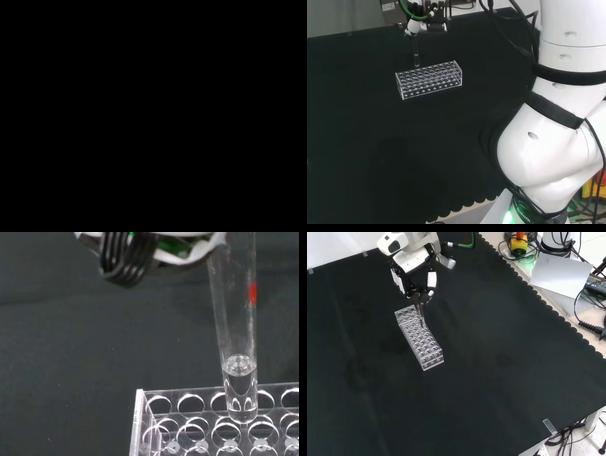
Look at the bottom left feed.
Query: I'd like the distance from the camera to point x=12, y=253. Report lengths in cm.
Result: 59.9 cm.
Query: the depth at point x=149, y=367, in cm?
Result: 41.1 cm.
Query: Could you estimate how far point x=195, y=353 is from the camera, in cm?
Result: 40.9 cm.
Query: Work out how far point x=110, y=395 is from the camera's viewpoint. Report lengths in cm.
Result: 39.9 cm.
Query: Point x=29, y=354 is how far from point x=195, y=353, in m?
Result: 0.188 m.
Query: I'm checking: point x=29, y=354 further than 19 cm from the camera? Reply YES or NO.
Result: YES.
